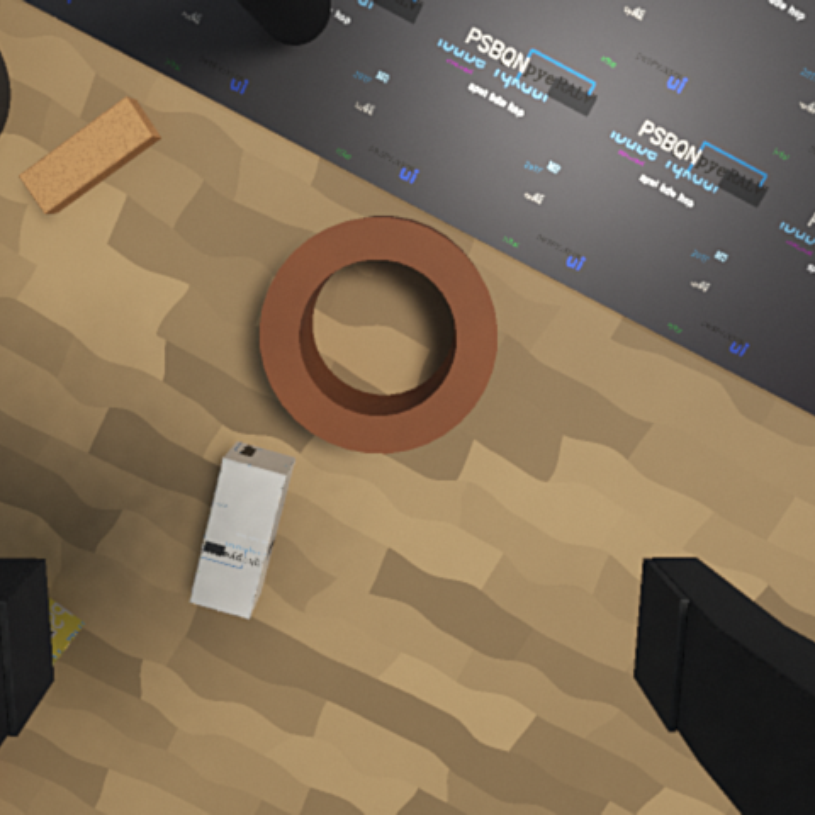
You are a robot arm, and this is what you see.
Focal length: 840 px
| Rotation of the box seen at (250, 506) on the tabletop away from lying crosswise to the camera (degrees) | 74 |
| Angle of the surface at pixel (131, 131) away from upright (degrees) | 90 |
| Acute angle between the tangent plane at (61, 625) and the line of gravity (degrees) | 0 |
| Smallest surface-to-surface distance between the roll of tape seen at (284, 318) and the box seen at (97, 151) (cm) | 9.3 |
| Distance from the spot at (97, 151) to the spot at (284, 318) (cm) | 13.0 |
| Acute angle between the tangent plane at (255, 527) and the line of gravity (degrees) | 90 |
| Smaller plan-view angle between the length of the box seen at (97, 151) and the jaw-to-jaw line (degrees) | 33 |
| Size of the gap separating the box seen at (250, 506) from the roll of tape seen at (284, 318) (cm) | 3.2 |
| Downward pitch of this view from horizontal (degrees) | 76 |
